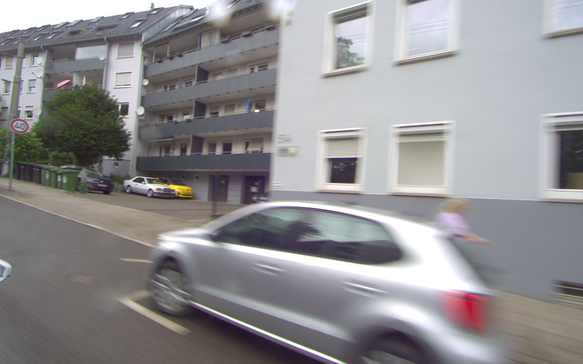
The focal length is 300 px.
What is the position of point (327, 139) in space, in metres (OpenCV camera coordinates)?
(0.90, -1.25, 7.74)

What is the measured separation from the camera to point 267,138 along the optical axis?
21730mm

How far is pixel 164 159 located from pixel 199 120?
4.98 m

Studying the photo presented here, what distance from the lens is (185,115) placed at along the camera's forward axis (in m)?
27.3

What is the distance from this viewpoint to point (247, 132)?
22197 millimetres

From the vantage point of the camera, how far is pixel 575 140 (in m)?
7.54

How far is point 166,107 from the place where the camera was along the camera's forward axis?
26.9 meters

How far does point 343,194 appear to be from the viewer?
23.6 ft

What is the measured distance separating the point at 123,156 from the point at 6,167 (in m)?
6.91

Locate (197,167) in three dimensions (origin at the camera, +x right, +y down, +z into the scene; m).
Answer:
(-7.41, -1.72, 23.36)

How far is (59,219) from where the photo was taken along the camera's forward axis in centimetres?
838

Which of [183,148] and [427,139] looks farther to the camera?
[183,148]

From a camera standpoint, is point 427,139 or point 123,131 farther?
point 123,131

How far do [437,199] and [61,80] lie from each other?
130 feet

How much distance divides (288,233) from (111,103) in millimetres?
24690

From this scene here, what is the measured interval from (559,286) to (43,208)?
13.6m

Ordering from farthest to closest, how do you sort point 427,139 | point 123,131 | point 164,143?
point 164,143 > point 123,131 > point 427,139

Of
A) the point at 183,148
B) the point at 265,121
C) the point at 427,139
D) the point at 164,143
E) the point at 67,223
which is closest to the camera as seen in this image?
the point at 427,139

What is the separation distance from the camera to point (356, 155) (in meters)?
7.31

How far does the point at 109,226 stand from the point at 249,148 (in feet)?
48.8

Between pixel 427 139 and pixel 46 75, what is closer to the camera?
pixel 427 139

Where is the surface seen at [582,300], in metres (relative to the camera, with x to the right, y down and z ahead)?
(4.96, 1.82, 5.12)

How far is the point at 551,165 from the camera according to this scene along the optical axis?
17.7 ft
